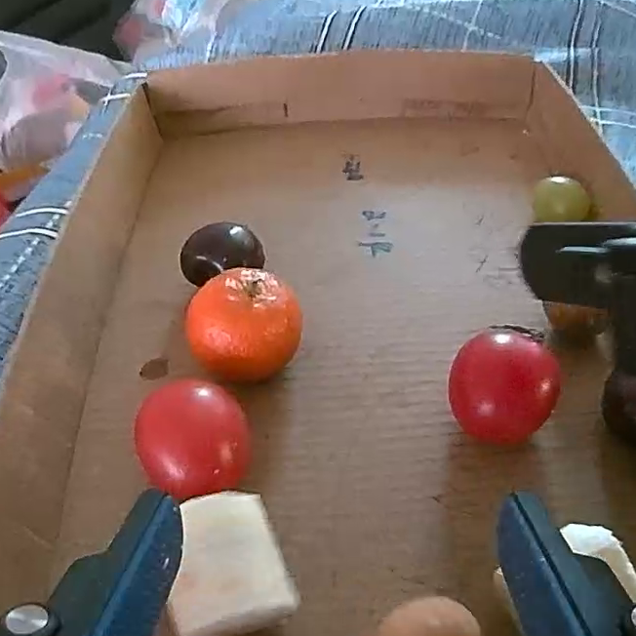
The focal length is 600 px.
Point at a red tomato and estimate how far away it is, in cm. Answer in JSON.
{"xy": [191, 437], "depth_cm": 14.9}
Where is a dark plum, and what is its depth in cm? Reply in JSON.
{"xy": [222, 252], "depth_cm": 20.0}
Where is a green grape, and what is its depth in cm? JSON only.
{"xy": [562, 198], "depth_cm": 22.0}
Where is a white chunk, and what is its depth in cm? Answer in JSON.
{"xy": [230, 578], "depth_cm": 12.5}
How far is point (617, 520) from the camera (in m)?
0.15
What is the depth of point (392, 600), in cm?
14.4
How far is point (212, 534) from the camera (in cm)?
13.1
